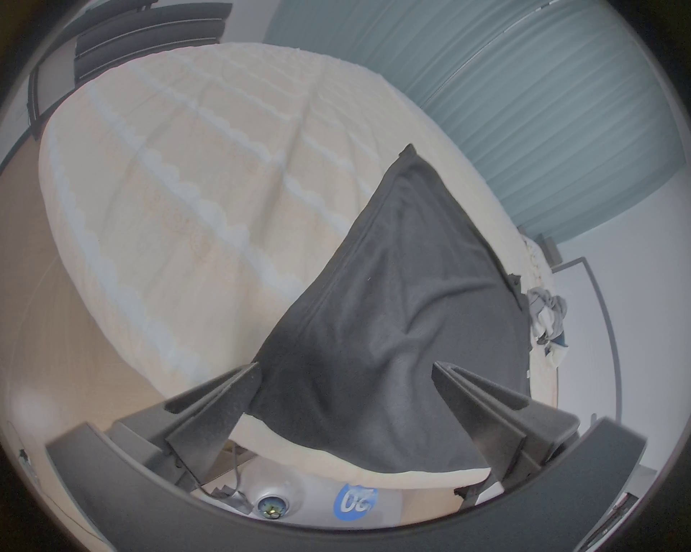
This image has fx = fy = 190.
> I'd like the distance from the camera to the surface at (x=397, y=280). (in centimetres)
16.8
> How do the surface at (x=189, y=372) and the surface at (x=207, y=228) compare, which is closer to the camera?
surface at (x=189, y=372)
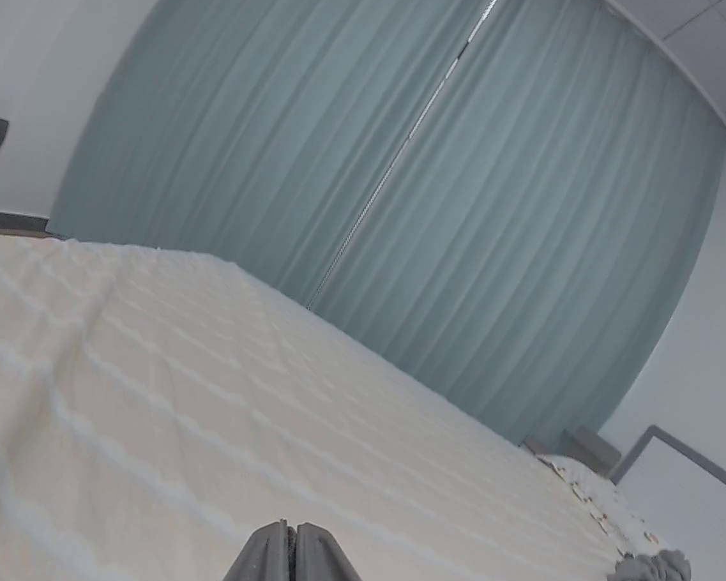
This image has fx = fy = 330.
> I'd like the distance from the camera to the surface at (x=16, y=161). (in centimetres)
110.6
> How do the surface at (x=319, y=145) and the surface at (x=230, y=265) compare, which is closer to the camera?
surface at (x=230, y=265)
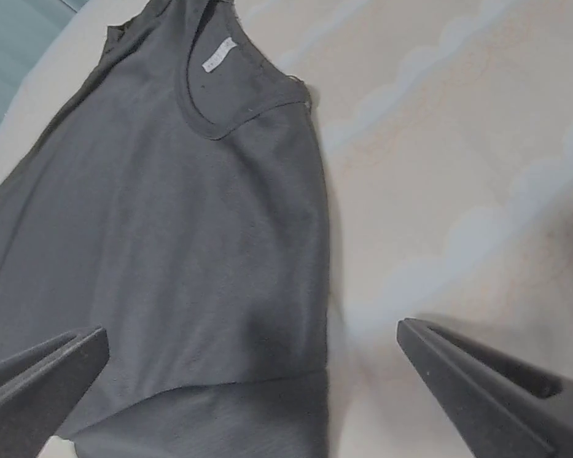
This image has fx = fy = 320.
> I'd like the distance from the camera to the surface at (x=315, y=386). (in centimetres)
11.5
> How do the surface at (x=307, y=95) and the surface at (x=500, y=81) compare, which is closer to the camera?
surface at (x=500, y=81)
